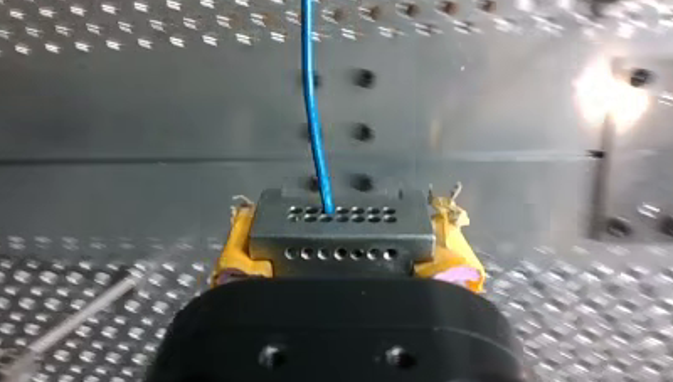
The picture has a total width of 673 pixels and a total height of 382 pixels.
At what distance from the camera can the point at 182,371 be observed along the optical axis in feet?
0.240

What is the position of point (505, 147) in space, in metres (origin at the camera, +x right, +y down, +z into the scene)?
(0.100, -0.026, 0.300)

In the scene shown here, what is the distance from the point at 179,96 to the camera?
12.92 inches

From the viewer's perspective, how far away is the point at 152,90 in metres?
0.330

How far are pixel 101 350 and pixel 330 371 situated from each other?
0.368 meters

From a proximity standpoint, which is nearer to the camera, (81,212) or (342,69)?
(342,69)

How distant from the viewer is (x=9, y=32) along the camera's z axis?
339 millimetres

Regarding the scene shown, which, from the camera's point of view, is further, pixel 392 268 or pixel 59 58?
pixel 59 58

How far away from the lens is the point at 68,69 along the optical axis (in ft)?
1.107

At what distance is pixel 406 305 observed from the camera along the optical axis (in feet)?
0.276

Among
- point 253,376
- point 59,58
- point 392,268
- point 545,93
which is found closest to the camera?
point 253,376

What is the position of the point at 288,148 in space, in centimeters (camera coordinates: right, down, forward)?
(-3.0, -2.7, 32.3)

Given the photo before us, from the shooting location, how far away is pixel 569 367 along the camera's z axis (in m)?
0.324

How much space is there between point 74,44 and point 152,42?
0.176ft

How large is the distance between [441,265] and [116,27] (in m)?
0.289

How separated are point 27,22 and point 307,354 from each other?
35.1 centimetres

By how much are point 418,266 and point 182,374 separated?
2.49 inches

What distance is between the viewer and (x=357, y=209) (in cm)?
12.8

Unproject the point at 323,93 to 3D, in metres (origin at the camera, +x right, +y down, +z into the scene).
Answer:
(-0.008, -0.060, 0.311)

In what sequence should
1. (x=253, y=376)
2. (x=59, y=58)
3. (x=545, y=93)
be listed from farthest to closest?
(x=59, y=58)
(x=545, y=93)
(x=253, y=376)

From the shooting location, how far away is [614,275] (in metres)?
0.306
